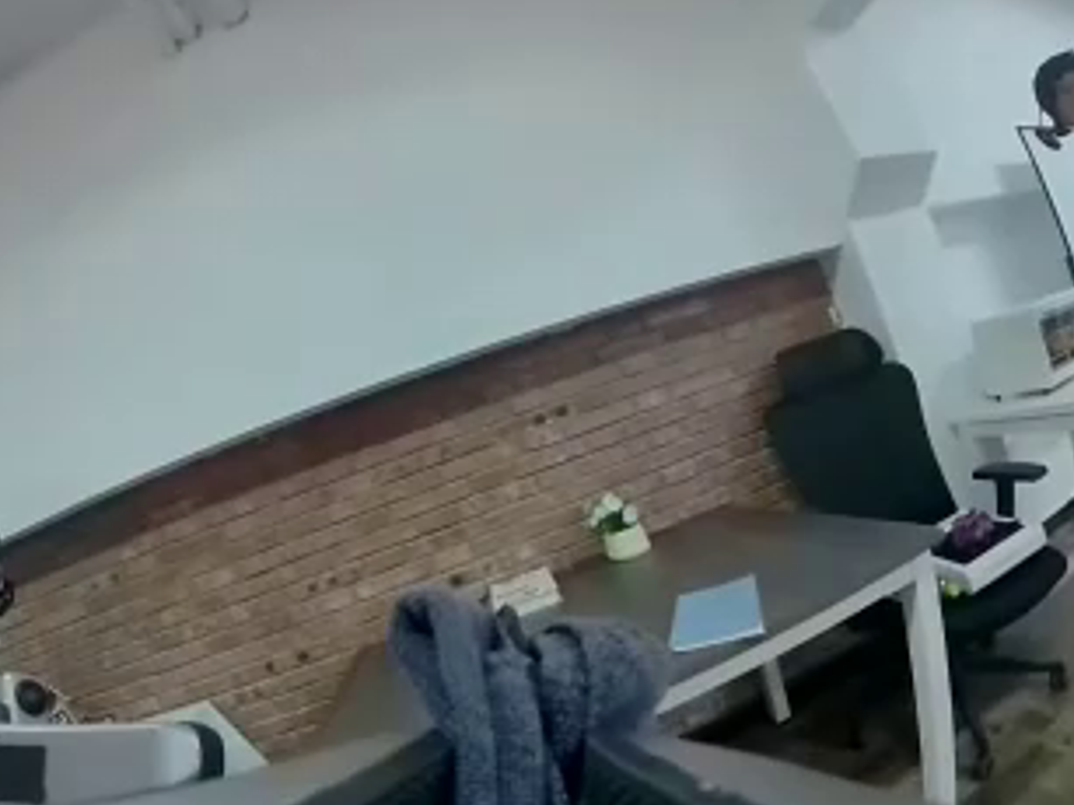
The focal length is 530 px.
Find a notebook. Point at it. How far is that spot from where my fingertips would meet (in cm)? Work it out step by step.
Where the fingertips would meet: pixel (488, 727), depth ~ 10.7 cm
Notebook: pixel (718, 617), depth ~ 82.1 cm
Forward = object depth - fingertip depth = 82.1 - 10.7 = 71.4 cm
Right of the fingertips ~ 33.2 cm
Down from the fingertips ~ 17.4 cm
Distance = sqrt(forward**2 + right**2 + down**2) = sqrt(71.4**2 + 33.2**2 + 17.4**2) = 80.6 cm
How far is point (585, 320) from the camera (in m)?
1.431
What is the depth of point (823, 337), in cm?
151.8
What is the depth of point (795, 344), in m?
1.615
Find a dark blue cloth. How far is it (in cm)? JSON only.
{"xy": [509, 799], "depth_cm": 9.5}
